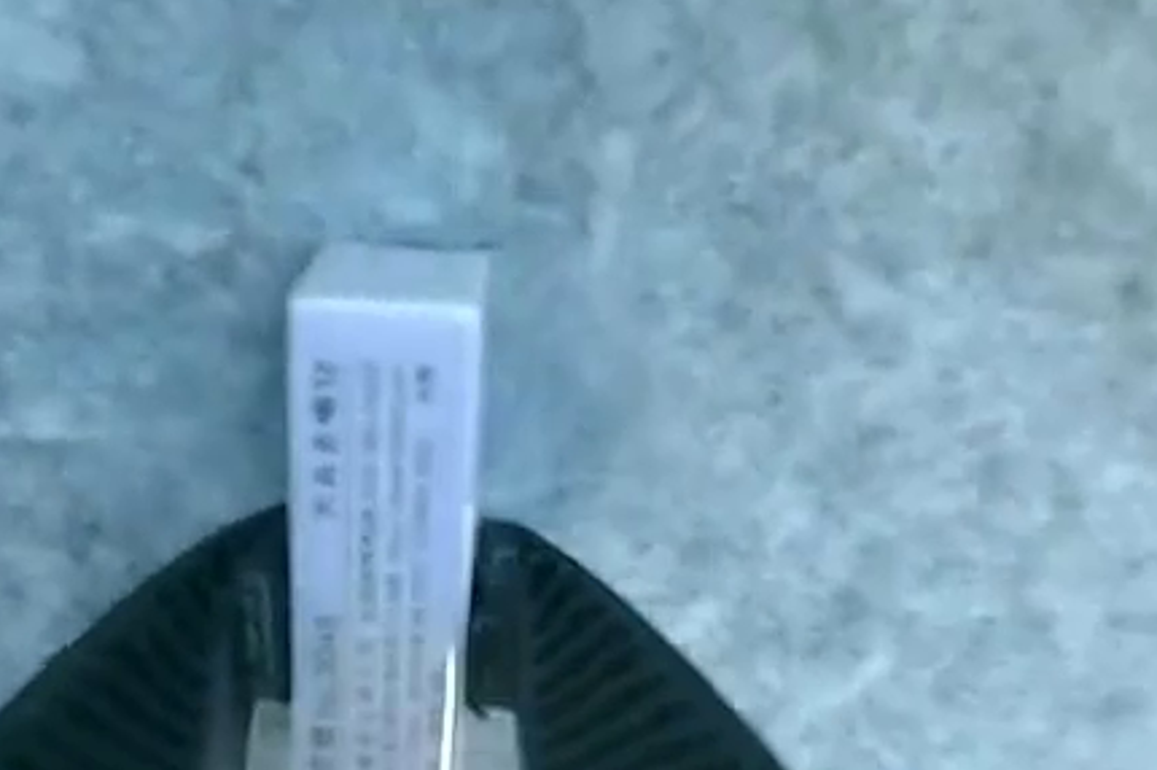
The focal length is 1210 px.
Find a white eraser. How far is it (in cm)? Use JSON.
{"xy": [386, 372], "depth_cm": 9.8}
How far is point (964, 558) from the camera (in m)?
0.120
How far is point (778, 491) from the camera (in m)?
0.118
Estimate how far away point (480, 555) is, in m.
0.114
